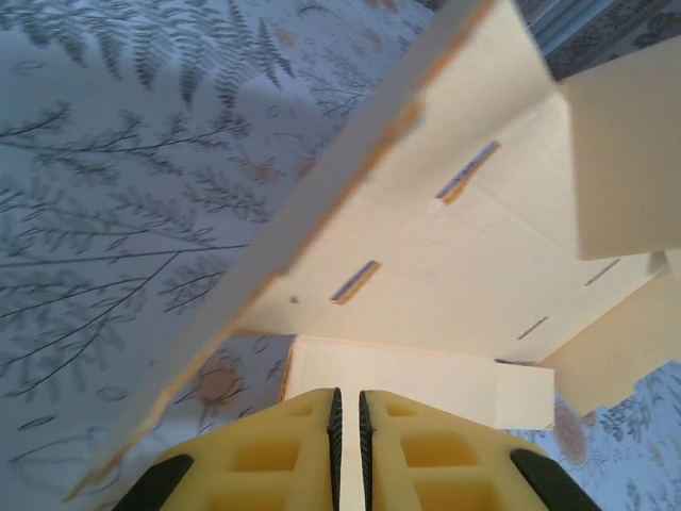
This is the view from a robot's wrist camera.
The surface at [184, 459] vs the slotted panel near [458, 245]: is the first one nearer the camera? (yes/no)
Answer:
yes
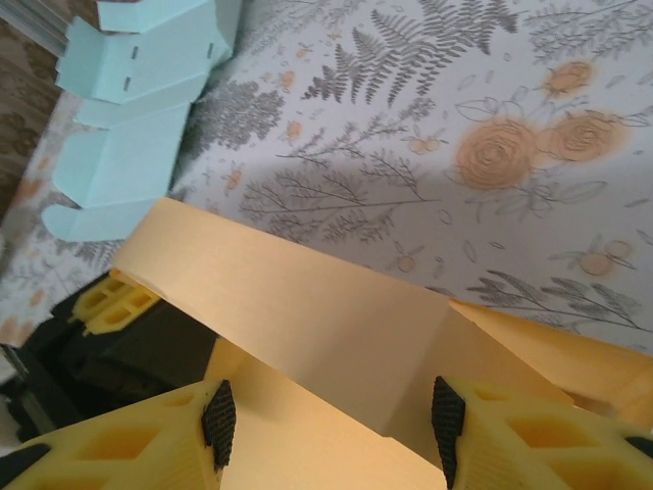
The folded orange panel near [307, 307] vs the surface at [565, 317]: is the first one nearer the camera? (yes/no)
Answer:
yes
